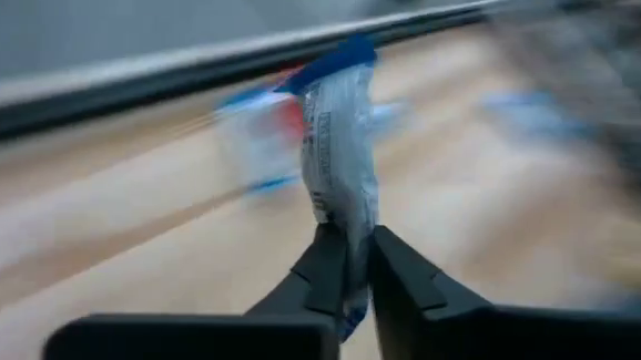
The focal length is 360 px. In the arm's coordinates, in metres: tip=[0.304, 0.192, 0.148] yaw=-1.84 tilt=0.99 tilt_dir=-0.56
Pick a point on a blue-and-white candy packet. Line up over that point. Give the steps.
Blue-and-white candy packet: at (337, 135)
Going straight down, the gripper lands at: (242, 335)
Offset right in the image ≈ -0.015 m, after correcting for the viewing angle (in raw pixels, the point is right of the landing spot)
Offset up in the image ≈ 0.022 m
Image right, in the arm's axes = (cos(yaw), sin(yaw)) = (cos(-1.84), sin(-1.84)) = (-0.266, -0.964)
Image up, in the arm's axes = (-sin(yaw), cos(yaw)) = (0.964, -0.266)
Move = offset right * image right + offset up * image up = -0.015 * (-0.266, -0.964) + 0.022 * (0.964, -0.266) = (0.025, 0.009) m
Goal = tip + move = (0.304, 0.192) + (0.025, 0.009) = (0.329, 0.201) m
Distance to move = sqrt(0.025^2 + 0.009^2) = 0.027 m
Lined up before the move (within 0.02 m)? 0.027 >= 0.02, so no
